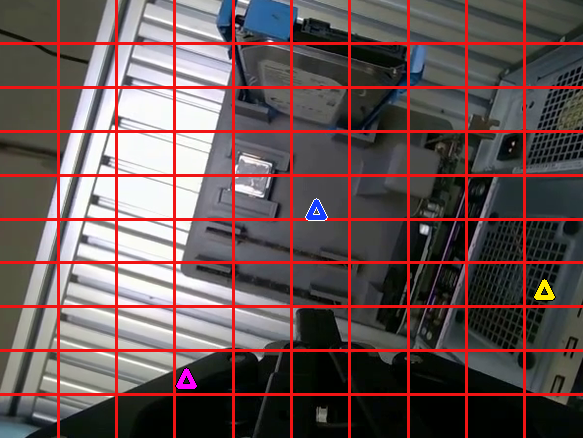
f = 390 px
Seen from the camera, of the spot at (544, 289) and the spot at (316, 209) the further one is the spot at (316, 209).
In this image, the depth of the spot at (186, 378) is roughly 9.9cm.
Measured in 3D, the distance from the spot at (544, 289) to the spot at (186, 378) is 22.2cm.
